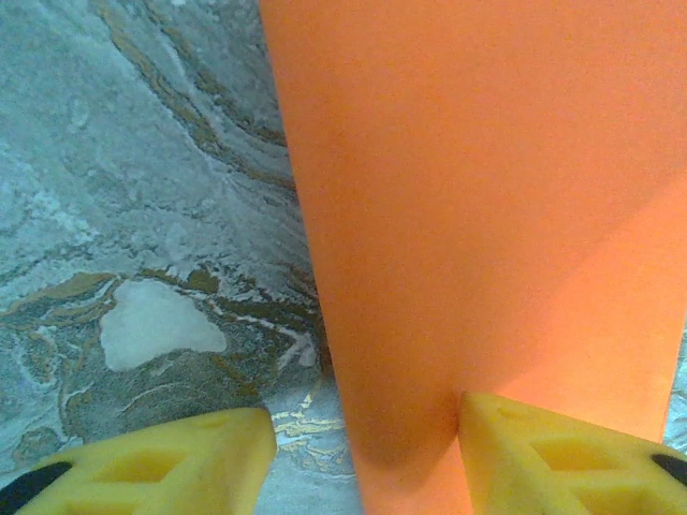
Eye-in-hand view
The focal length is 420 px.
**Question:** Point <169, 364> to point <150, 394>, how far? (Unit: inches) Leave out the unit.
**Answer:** 0.3

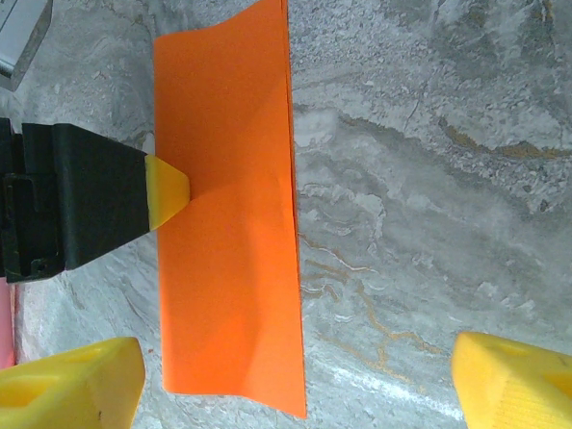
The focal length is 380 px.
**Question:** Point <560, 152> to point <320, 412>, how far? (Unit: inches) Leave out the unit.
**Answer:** 5.3

